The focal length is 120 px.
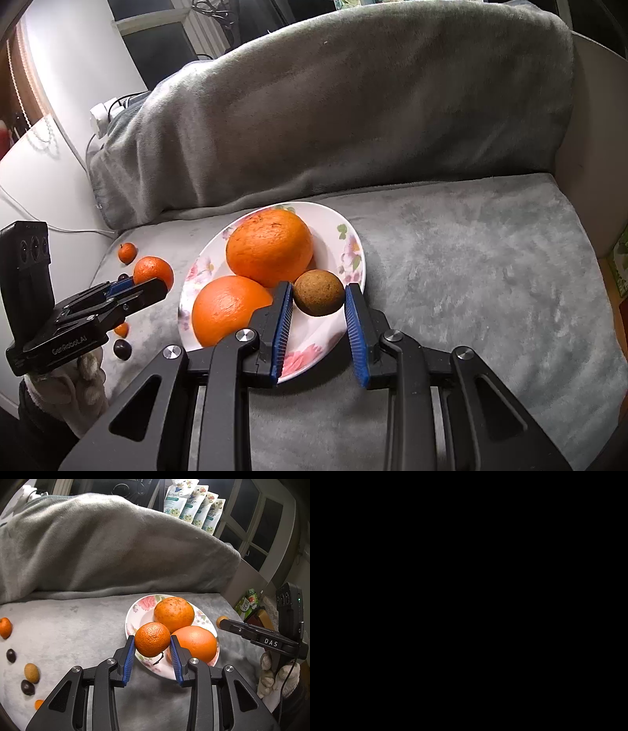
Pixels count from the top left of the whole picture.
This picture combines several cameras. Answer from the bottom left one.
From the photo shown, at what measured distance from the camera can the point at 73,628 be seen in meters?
0.17

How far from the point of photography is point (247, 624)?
0.15 meters

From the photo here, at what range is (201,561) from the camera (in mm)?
297

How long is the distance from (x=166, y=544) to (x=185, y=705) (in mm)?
294

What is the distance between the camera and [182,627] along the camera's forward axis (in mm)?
184

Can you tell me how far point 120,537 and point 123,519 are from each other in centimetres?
3.4

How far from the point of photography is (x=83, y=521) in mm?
132

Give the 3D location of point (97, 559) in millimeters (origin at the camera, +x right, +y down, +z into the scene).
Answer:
(-103, -91, 193)

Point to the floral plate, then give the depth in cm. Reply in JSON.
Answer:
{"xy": [135, 614], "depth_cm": 20.2}

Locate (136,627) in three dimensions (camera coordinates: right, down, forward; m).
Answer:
(-0.026, 0.031, 0.190)

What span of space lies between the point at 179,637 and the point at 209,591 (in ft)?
1.03

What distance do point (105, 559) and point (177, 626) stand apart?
0.17 metres

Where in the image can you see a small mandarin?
(5,628)

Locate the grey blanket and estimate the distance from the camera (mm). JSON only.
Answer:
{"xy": [67, 630], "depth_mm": 161}

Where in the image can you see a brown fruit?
[32,671]

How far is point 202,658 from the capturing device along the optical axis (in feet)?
0.45

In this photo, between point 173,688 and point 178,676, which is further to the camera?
point 173,688

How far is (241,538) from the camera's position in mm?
1177

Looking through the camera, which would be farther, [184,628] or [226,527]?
[226,527]

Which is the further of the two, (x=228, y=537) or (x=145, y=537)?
(x=228, y=537)

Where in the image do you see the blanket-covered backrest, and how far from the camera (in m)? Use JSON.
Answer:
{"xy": [96, 546], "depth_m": 0.178}

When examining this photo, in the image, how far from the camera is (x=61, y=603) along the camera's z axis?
0.633 feet
